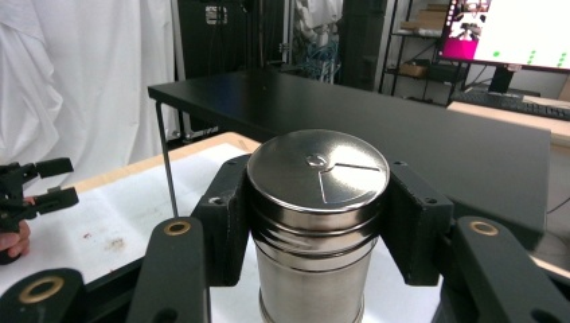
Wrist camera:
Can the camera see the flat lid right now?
Yes.
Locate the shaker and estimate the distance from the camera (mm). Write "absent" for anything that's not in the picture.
[316, 222], 71 mm
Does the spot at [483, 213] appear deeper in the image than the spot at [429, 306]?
No.
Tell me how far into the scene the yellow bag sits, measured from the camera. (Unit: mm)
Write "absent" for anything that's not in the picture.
absent
